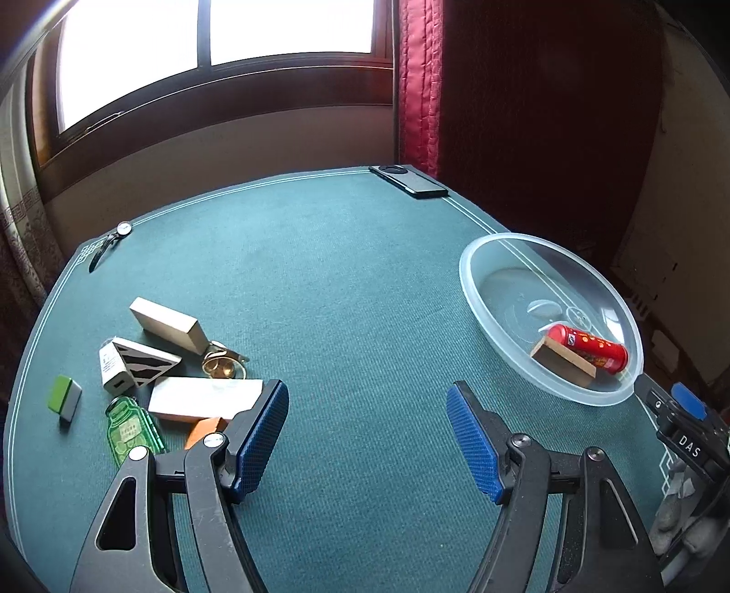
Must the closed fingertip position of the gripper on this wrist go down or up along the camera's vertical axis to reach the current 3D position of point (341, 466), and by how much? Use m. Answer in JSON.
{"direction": "down", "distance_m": 0.060}

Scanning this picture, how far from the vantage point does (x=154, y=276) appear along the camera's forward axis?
266mm

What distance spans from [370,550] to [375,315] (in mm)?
178

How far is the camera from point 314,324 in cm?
22.7

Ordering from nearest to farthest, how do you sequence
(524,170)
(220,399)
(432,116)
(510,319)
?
(220,399), (510,319), (432,116), (524,170)

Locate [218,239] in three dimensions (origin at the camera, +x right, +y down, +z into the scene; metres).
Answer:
(-0.187, -0.089, 0.316)

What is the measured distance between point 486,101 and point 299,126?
425 millimetres

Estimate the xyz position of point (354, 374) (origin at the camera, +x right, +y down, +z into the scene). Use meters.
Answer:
(-0.007, 0.047, 0.196)

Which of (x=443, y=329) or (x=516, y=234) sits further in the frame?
(x=516, y=234)

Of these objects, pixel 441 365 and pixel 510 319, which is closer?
pixel 441 365

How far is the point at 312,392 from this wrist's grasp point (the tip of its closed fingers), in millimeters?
69

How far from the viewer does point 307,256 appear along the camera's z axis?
0.29m

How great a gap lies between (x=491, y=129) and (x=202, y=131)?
641 mm

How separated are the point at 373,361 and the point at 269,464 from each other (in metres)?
0.10

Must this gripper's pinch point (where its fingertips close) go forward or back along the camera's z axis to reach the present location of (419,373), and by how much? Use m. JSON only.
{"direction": "forward", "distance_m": 0.068}

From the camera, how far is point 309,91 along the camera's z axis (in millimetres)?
508

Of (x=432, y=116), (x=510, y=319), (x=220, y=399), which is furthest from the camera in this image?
(x=432, y=116)

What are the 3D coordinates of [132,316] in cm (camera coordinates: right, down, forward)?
(-24.6, 0.8, 22.1)

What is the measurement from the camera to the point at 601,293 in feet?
0.82

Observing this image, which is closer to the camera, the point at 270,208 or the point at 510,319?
the point at 510,319

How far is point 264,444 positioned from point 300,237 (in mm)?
272

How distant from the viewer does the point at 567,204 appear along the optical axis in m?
0.71

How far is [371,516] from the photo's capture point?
0.13 metres

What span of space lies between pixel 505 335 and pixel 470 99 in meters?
0.48

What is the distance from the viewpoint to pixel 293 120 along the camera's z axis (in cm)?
54.4

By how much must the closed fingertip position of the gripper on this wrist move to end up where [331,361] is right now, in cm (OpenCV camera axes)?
(-2.4, 0.4, 7.2)

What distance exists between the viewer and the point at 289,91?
492 millimetres
